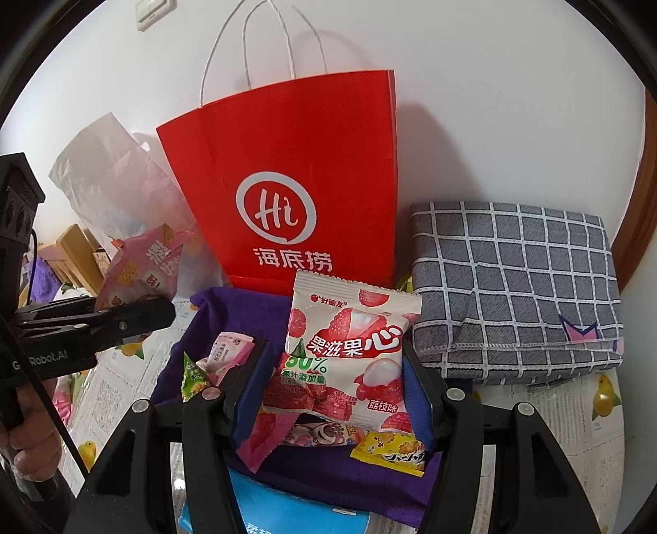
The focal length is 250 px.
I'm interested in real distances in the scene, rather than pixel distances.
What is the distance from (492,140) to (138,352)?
60.1 cm

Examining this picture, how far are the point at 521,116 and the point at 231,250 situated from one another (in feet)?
1.34

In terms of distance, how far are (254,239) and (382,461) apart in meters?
0.26

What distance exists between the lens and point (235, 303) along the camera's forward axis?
33.0cm

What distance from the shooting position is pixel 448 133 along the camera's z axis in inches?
9.93

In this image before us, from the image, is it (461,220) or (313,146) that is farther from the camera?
(461,220)

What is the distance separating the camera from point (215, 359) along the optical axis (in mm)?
270

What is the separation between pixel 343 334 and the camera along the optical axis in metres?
0.11

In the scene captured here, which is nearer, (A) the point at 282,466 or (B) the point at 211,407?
(B) the point at 211,407

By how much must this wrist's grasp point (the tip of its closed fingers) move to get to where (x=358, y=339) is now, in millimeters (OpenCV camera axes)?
(10, -10, -19)

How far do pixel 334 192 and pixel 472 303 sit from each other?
0.18 metres

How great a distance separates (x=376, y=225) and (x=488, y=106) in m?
0.22

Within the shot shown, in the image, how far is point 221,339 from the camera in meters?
0.29

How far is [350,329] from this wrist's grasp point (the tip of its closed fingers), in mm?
20

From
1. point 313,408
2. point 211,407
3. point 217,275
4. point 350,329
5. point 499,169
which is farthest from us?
point 217,275

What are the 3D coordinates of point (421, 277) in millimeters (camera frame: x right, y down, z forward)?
(96, -3, 265)

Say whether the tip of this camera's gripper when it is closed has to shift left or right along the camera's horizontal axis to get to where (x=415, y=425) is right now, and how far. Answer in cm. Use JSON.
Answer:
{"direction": "right", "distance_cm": 2.8}

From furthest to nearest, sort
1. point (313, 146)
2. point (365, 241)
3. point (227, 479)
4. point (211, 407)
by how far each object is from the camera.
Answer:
point (365, 241) → point (313, 146) → point (211, 407) → point (227, 479)

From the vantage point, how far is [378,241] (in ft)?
0.78

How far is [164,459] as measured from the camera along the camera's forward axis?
0.05 m

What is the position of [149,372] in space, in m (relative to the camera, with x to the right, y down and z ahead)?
(-0.275, 0.138, 0.285)

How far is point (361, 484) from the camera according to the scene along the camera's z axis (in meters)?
0.18

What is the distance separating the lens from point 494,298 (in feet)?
0.78

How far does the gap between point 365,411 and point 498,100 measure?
346 millimetres

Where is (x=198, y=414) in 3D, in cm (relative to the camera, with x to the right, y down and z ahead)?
(-4.2, 4.2, 6.2)

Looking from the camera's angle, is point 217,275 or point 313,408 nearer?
point 313,408

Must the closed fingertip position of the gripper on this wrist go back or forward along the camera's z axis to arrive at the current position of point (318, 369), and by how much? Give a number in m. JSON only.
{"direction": "back", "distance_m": 0.028}
